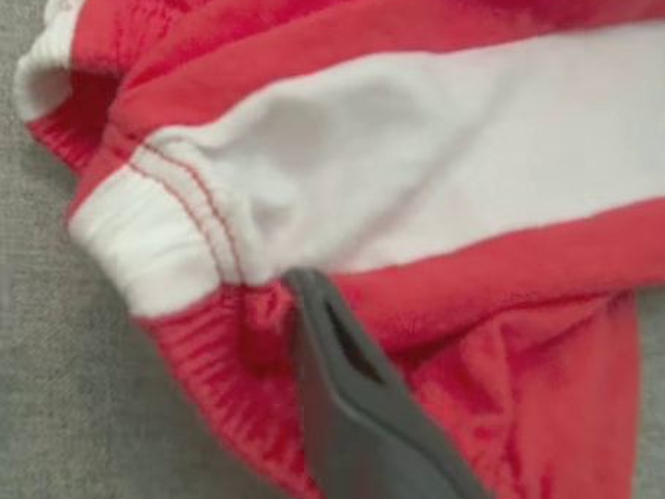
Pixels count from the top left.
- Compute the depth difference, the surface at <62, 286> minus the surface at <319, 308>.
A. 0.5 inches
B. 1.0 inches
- B
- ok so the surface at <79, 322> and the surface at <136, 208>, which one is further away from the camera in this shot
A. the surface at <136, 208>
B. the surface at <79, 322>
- B
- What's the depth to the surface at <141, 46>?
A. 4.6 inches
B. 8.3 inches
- A
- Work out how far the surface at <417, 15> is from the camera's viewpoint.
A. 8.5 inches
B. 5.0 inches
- B
